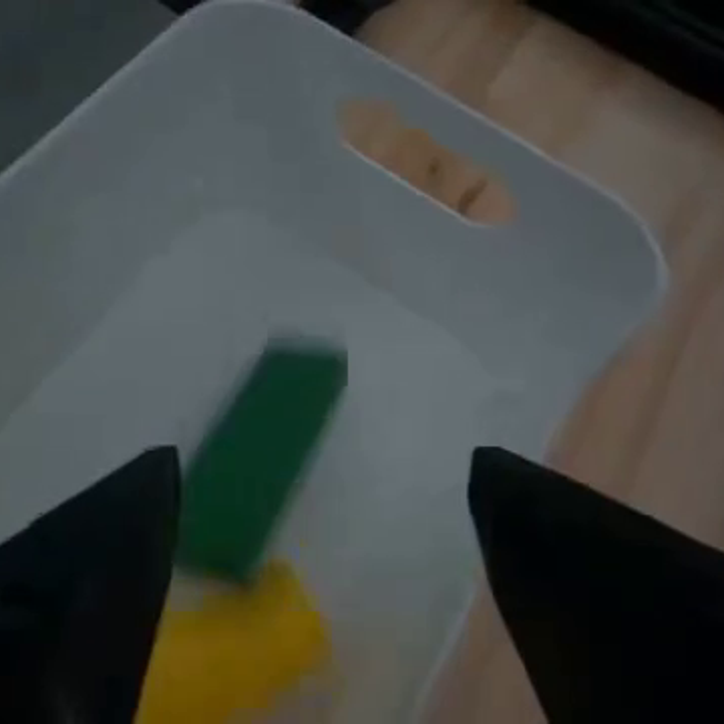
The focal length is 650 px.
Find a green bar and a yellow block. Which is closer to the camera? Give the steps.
Green bar: at (262, 453), depth ≈ 18.2 cm
Yellow block: at (236, 642), depth ≈ 15.9 cm
Compare the depths: 15.9 < 18.2
Closer: yellow block
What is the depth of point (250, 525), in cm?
17.1
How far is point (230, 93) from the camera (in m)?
0.187
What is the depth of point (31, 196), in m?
0.147
